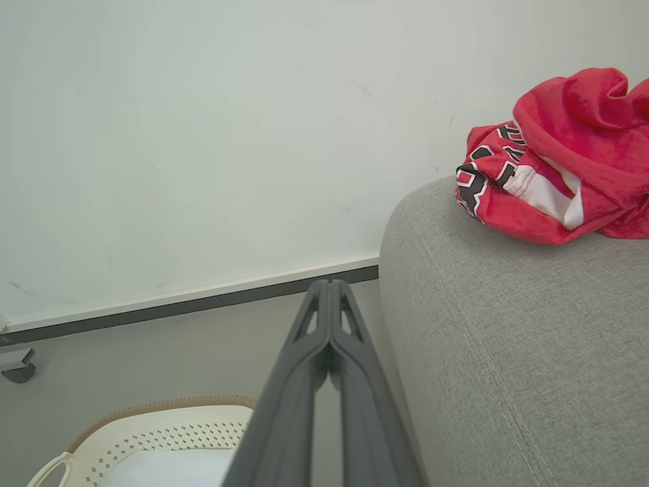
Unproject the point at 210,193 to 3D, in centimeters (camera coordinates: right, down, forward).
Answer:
(-24.0, -10.4, 70.5)

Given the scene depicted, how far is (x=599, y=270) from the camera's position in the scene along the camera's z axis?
9.20 inches

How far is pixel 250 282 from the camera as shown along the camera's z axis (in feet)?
2.674

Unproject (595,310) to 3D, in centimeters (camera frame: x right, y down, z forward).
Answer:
(18.4, 4.5, 21.2)

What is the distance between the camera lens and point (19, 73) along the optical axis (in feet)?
1.896

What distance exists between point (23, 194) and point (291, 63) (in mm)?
618

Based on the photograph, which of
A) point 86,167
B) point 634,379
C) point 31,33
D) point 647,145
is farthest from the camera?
point 86,167

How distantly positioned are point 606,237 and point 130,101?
722 mm

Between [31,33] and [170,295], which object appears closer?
[31,33]

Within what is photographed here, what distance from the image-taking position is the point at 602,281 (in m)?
0.226

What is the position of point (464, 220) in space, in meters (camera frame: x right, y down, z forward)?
(0.148, -0.025, 0.349)

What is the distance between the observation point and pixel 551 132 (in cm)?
27.7

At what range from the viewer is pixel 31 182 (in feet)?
2.223

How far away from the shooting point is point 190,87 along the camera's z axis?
0.603 m

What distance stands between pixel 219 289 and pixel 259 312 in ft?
0.380

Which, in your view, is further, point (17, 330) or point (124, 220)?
point (17, 330)

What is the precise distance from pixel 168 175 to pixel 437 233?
0.560 m

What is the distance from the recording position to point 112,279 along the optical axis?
31.73 inches

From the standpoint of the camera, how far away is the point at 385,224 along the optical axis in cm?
75.7

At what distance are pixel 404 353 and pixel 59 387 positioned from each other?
32.80 inches

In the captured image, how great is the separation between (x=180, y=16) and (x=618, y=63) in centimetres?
77.4

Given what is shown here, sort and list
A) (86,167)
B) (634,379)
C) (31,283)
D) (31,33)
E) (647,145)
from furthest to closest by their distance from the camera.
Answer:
1. (31,283)
2. (86,167)
3. (31,33)
4. (647,145)
5. (634,379)

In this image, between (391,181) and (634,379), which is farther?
(391,181)
